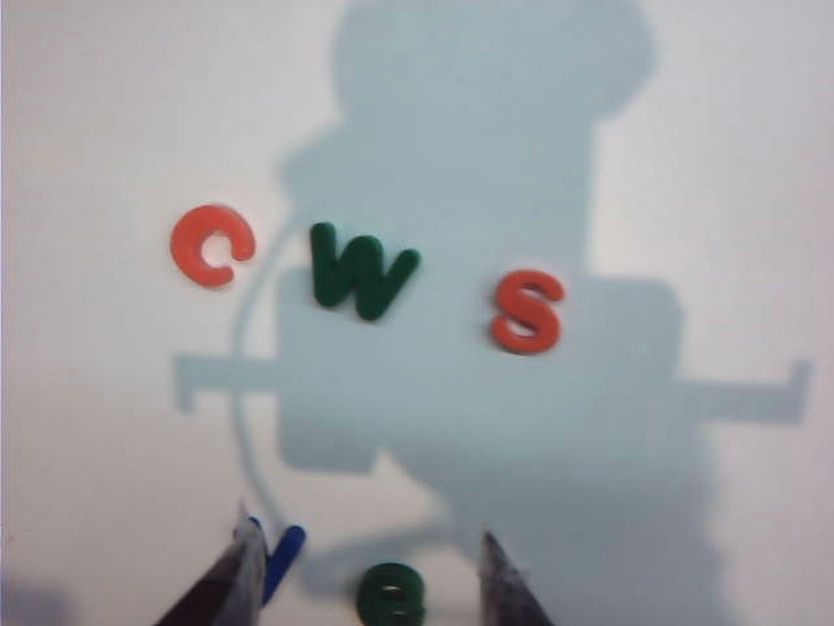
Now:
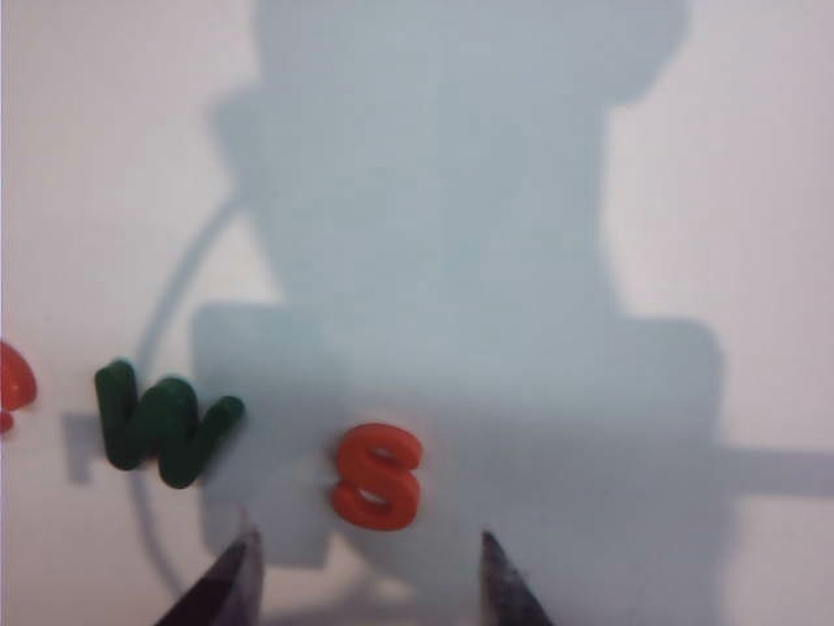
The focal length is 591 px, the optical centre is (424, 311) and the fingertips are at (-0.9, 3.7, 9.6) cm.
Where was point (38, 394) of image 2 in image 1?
[256, 250]
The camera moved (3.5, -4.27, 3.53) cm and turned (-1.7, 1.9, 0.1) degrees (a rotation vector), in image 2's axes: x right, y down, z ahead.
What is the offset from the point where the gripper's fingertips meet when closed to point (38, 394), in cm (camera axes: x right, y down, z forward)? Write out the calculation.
Same point in image 1: (256, 250)
Lens distortion: small
Corrected for the turn = (256, 250) rotated by (1.7, -1.9, -0.1) degrees = (234, 232)
Parallax in x = 234 − 38 = 196 px
Pixels from centre = 234 − 424 = -190 px
Depth = (focal length × move right − pixels from centre × move ahead) / parallax = (591 × 3.5 − (-190) × 3.53) / 196 = (2068.5 − (-670.7)) / 196 = 2739.2 / 196 = 14.0 cm
Right of the camera = (x − centre x) × depth / focal length = (38 − 424) × 14.0 / 591 = -9.1 cm
Down from the camera = (y − centre y) × depth / focal length = (394 − 311) × 14.0 / 591 = 2.0 cm
From the fingertips = (right, down, depth) − fingertips = (-9.1, 2.0, 14.0) − (-0.9, 3.7, 9.6) = (-8.2, -1.7, 4.4) cm
Between the fingers? no
